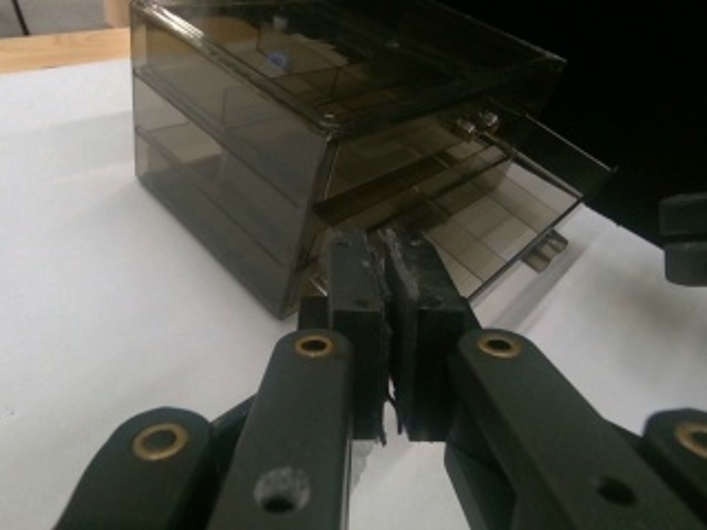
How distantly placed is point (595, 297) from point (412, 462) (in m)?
0.20

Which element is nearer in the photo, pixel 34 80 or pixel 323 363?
pixel 323 363

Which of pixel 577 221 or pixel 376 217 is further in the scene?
pixel 577 221

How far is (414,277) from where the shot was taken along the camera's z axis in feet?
0.29

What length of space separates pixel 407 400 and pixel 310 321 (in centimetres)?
2.3

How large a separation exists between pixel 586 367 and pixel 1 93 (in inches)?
16.24

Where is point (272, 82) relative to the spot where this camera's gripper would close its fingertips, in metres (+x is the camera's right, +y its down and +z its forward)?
(-0.035, -0.072, 0.072)

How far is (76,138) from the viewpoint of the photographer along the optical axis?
29.9cm

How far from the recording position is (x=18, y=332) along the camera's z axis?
195 mm

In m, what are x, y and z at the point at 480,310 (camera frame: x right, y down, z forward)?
(0.074, 0.027, 0.286)

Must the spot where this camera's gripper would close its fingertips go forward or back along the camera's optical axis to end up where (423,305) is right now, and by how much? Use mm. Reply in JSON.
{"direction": "back", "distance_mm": 33}

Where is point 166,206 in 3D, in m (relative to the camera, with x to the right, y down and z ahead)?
(-0.107, -0.033, 0.268)

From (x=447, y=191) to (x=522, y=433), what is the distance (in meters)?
0.26

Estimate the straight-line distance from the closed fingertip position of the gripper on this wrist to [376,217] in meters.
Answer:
0.14

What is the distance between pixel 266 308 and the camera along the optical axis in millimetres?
240

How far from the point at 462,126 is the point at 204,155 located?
12.8cm

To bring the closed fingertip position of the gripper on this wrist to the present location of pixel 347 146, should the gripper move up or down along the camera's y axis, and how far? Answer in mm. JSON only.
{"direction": "up", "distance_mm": 46}

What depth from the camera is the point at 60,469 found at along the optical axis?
16.3cm

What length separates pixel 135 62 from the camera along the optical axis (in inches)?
9.14

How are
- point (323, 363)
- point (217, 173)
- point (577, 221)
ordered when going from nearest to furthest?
point (323, 363), point (217, 173), point (577, 221)

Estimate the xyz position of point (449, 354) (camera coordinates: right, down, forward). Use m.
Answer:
(0.016, 0.015, 0.079)

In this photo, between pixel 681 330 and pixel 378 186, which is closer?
pixel 378 186

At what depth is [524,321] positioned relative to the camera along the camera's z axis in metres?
0.29

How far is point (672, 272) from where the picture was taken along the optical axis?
0.869 ft

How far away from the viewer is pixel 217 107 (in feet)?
0.66

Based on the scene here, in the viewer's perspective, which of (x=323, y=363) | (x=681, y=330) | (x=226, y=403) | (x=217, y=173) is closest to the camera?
(x=323, y=363)

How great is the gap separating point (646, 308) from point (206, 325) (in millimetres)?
291
